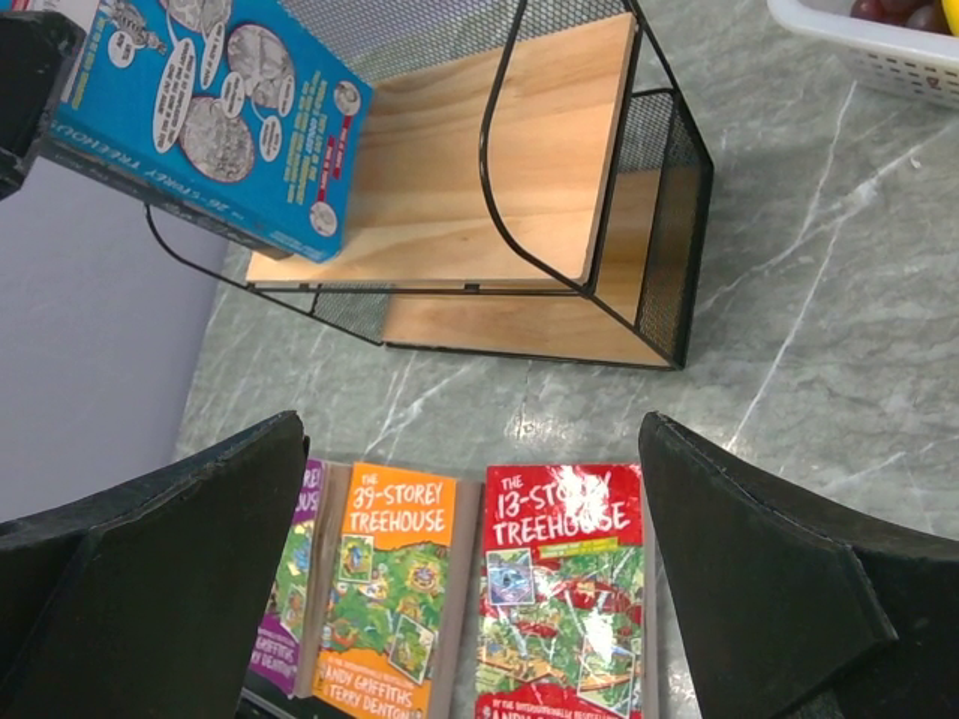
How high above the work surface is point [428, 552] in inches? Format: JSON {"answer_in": 1.0}
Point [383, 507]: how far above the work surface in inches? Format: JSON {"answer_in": 0.9}
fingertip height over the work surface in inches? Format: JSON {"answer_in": 11.3}
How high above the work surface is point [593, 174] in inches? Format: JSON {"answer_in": 6.6}
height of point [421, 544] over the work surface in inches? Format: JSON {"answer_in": 1.0}
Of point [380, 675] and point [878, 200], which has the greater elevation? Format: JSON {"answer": "point [380, 675]"}
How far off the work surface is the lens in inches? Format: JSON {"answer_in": 16.1}
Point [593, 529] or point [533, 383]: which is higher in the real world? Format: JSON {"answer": "point [593, 529]"}
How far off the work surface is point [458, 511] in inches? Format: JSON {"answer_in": 1.0}
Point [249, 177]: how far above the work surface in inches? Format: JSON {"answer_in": 9.4}
